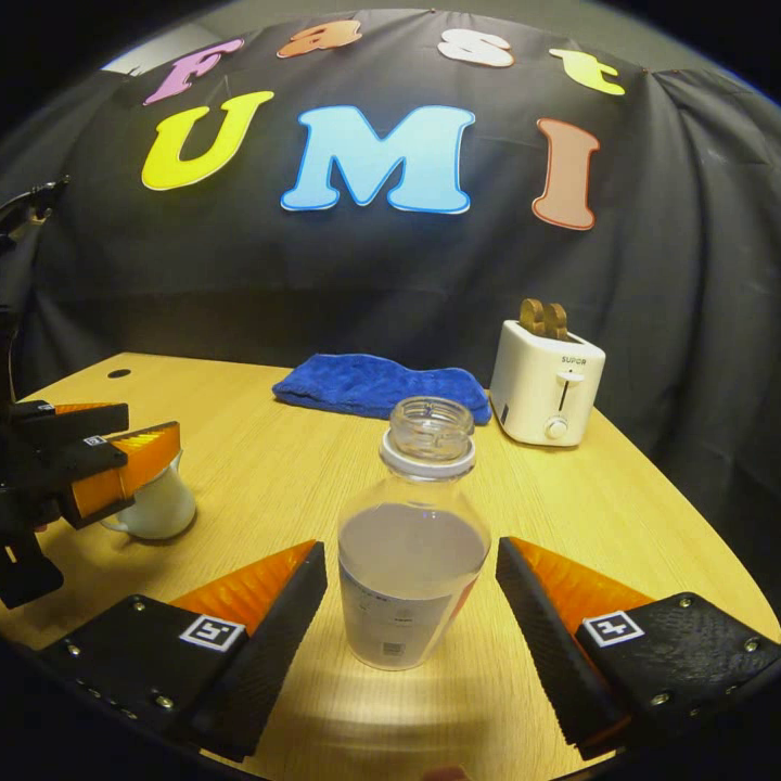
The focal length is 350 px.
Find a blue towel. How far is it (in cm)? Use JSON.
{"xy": [355, 383], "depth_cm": 52.1}
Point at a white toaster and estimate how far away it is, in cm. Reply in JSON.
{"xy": [548, 370], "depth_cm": 39.8}
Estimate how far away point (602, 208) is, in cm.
49.7
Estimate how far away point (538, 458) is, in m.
0.418
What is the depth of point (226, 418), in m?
0.438
